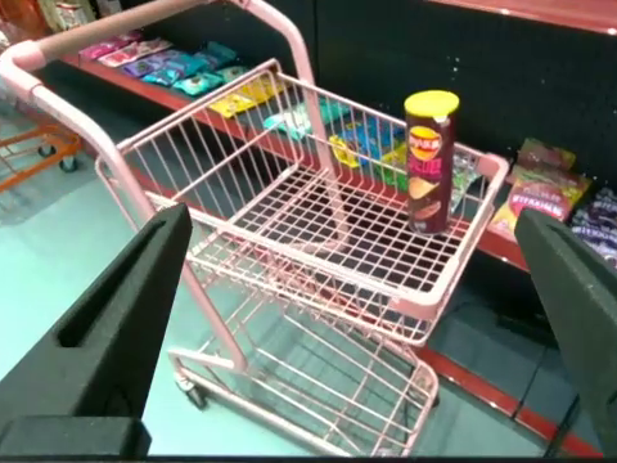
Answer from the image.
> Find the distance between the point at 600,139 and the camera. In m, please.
0.838 metres
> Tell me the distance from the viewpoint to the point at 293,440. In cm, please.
100.5 centimetres
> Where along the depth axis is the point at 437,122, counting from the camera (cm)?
53.8 centimetres
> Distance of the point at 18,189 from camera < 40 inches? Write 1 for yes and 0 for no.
0
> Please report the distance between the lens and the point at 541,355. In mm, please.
1018 millimetres
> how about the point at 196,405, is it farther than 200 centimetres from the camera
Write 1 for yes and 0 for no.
0
